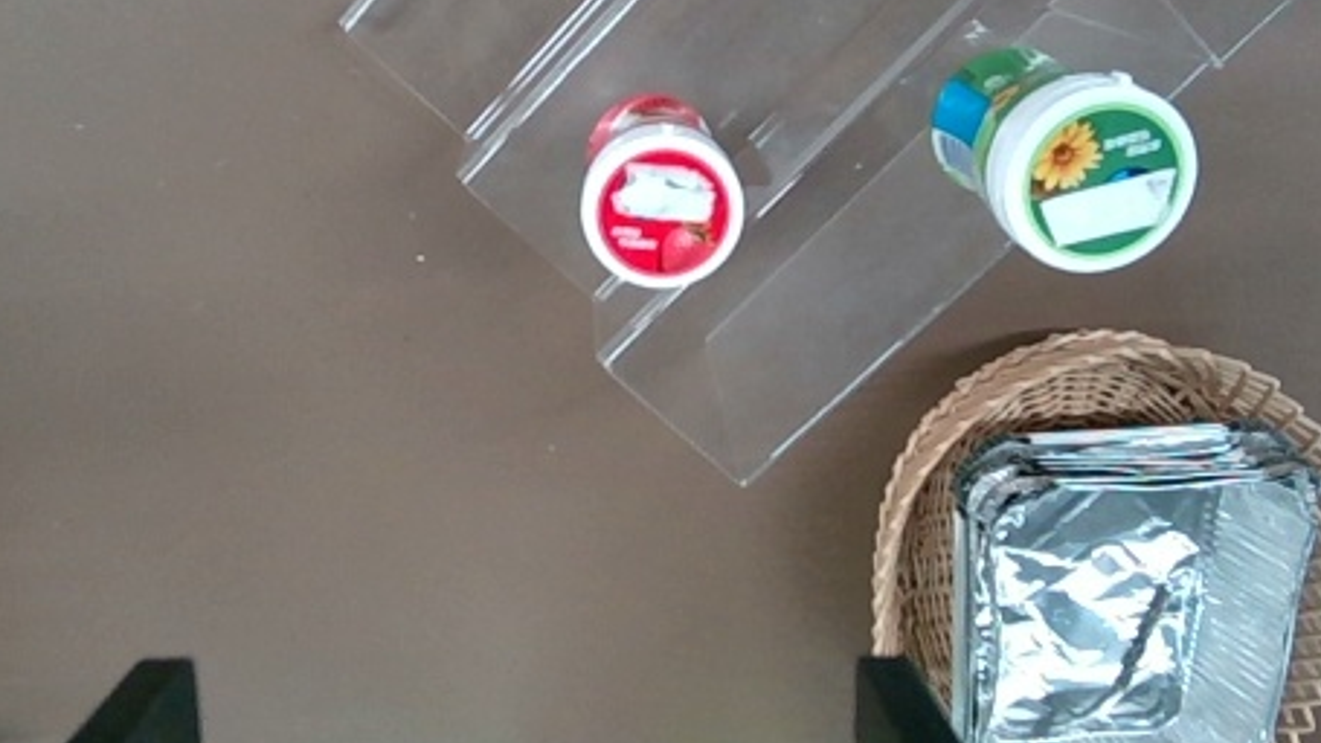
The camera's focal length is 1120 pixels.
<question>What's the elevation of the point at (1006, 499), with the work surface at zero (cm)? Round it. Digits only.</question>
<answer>9</answer>
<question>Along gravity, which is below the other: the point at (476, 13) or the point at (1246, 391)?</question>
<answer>point at (476, 13)</answer>
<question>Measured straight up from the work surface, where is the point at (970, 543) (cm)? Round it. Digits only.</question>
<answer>8</answer>
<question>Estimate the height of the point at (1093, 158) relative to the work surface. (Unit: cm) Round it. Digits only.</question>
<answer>23</answer>
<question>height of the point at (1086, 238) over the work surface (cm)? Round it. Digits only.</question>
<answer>23</answer>
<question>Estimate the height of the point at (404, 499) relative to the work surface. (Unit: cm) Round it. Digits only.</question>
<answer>0</answer>
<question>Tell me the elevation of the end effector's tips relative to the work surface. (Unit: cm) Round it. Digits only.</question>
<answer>41</answer>
